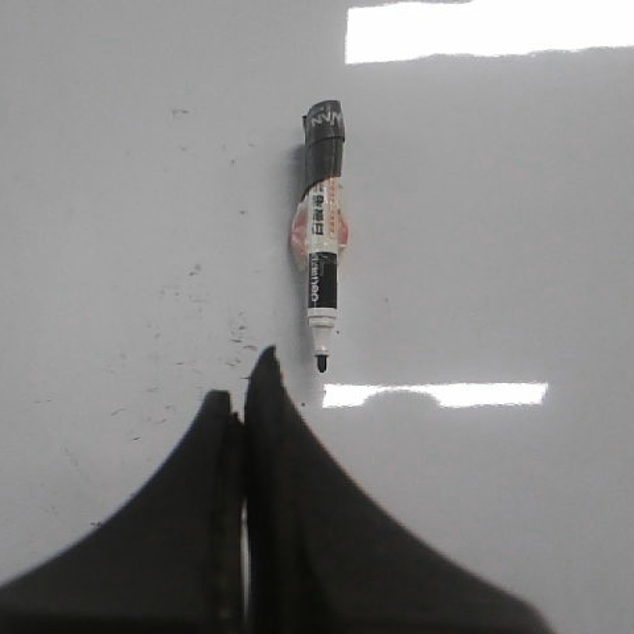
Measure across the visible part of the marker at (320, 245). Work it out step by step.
True size ≈ 13.5 cm
Edges: (319, 370), (323, 102)
Apparent size = √((323 − 319)² + (370 − 102)²) = 268 px
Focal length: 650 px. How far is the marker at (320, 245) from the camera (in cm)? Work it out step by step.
Distance = focal length × true size / apparent size = 650 × 13.5 / 268 = 32.7 cm
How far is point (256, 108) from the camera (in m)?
0.362
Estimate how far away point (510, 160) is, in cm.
35.0
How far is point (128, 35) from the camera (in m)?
0.375
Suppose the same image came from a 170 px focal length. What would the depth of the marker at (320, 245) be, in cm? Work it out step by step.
Distance = focal length × true size / apparent size = 170 × 13.5 / 268 = 8.6 cm
